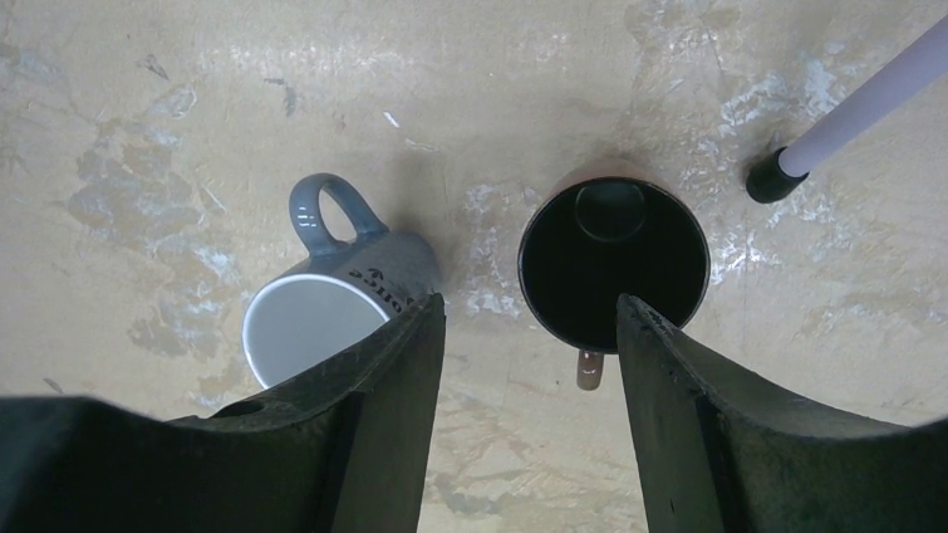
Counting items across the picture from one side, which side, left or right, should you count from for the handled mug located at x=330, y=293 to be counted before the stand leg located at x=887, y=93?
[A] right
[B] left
B
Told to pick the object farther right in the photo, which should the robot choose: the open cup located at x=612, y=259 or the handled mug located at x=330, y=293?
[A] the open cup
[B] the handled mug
A
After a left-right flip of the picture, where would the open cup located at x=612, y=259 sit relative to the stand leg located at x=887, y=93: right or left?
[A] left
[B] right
B
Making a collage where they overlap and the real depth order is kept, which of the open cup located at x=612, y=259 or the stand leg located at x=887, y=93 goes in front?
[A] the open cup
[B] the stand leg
B
